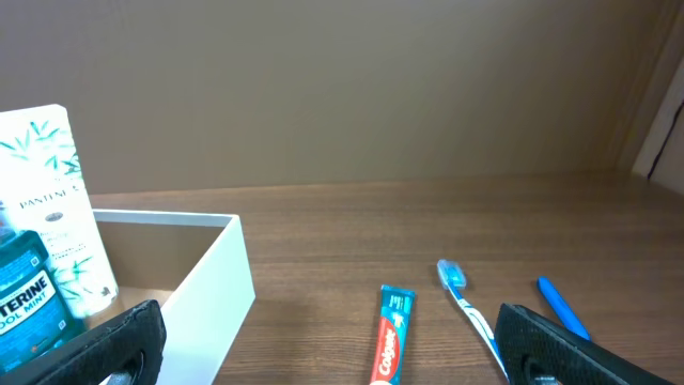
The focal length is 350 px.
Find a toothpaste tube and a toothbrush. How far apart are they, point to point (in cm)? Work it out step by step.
Toothpaste tube: pixel (398, 297), depth ~ 34.8 cm
Toothbrush: pixel (452, 277), depth ~ 37.2 cm
Gap in the image plane ~ 6.4 cm
Depth gap = 37.2 - 34.8 = 2.4 cm
Total distance = sqrt(gap in the image plane**2 + depth gap**2) = sqrt(6.4**2 + 2.4**2) = 6.8 cm
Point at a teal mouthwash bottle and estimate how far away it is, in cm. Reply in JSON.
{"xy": [39, 325], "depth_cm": 26.3}
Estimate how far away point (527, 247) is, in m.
0.431
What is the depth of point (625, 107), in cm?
58.3
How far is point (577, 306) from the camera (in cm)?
34.0
